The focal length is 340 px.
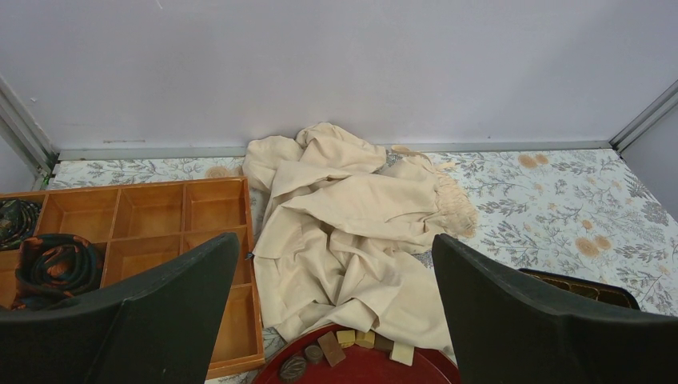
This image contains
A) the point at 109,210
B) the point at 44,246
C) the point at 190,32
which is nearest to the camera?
the point at 44,246

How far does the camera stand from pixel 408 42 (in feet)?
1.679

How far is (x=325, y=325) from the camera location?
41.7 cm

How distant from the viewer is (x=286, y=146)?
600mm

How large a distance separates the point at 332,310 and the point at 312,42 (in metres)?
0.363

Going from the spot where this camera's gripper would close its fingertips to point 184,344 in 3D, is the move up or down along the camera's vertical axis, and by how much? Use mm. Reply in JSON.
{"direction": "down", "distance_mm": 24}

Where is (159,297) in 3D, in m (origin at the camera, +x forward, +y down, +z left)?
(0.085, 0.025, 0.045)

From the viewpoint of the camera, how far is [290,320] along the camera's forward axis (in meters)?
0.421

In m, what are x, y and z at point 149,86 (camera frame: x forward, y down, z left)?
(0.496, -0.159, 0.279)

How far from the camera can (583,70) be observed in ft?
2.041

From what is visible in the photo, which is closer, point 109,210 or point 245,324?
point 245,324

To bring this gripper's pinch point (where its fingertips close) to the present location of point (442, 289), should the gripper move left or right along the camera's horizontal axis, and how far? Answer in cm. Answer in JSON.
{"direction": "right", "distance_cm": 4.2}

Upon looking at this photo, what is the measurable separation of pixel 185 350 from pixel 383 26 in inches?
19.28

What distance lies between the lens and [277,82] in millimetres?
529

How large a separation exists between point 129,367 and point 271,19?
0.464 m

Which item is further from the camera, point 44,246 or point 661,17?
point 661,17

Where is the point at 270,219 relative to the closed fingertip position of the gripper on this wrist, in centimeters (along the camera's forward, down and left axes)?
(27.5, 1.1, 8.4)

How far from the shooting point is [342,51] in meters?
0.506

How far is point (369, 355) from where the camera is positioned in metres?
0.426

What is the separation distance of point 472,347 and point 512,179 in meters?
0.640

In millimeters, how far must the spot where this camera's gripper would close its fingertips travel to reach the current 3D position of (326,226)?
337

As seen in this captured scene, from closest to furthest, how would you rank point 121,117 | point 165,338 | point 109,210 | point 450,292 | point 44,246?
point 165,338 < point 450,292 < point 44,246 < point 109,210 < point 121,117

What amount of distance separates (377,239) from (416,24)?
31.4 centimetres

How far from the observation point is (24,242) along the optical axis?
1.231 ft

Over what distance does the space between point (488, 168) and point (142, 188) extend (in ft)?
1.979

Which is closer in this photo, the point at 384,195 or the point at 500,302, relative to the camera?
the point at 500,302

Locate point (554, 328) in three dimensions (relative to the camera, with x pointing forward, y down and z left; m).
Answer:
(0.067, 0.026, -0.042)
